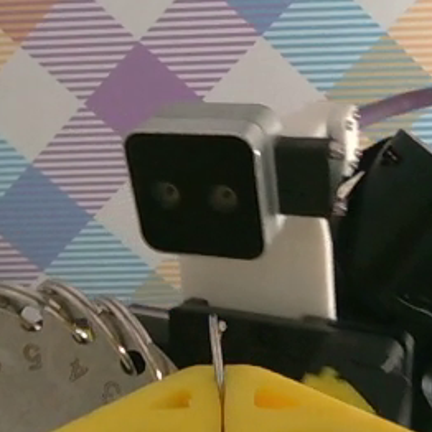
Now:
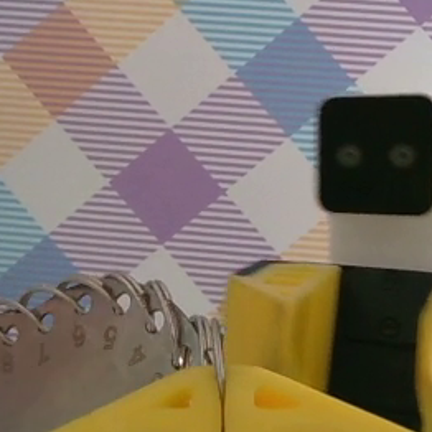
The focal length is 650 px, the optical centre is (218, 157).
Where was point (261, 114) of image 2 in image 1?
[230, 15]
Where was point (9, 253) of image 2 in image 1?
out of view
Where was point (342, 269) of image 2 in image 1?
moved
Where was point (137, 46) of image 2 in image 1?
out of view
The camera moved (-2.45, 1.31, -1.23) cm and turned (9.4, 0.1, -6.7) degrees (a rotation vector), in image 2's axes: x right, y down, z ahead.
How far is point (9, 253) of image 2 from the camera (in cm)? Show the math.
Match in image 1: out of view, so can't triangulate
Depth ≈ 70.1 cm
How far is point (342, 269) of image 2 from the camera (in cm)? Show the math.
Match in image 1: it moved, so can't triangulate
Depth ≈ 21.6 cm
